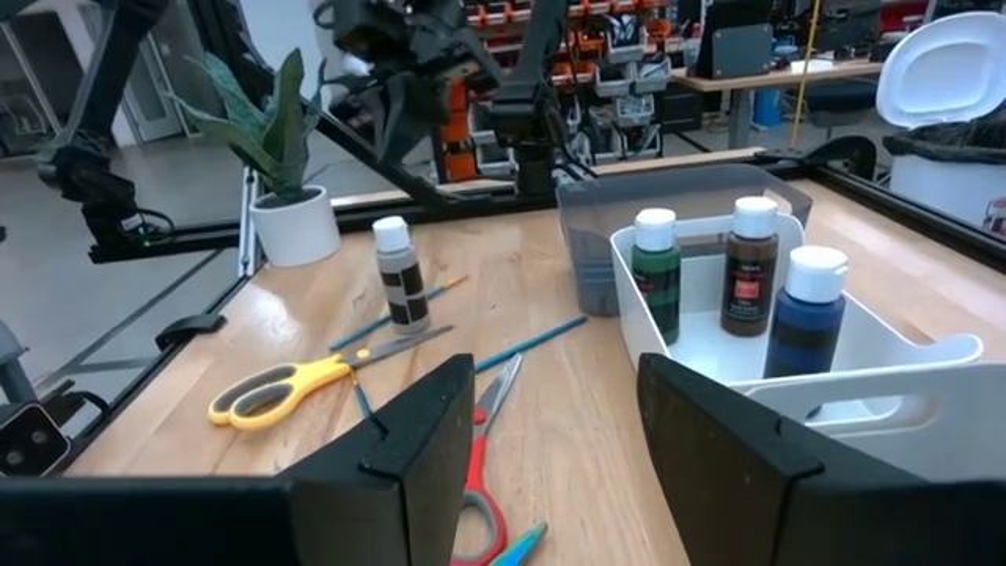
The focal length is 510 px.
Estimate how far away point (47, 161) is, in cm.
62.2
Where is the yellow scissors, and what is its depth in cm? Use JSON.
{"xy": [263, 398], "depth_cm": 38.3}
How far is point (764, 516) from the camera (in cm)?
6.2
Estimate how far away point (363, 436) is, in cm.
6.8
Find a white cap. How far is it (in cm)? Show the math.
Pixel: (819, 264)
Edge pixels: (812, 302), (820, 246)
Span in the image = sqrt((820 - 812)**2 + (302 - 246)**2) = 57 px
Physical span ~ 3.1 cm
Distance from the camera = focal length * physical span / span in the image = 510 * 3.1 / 57 = 27.7 cm
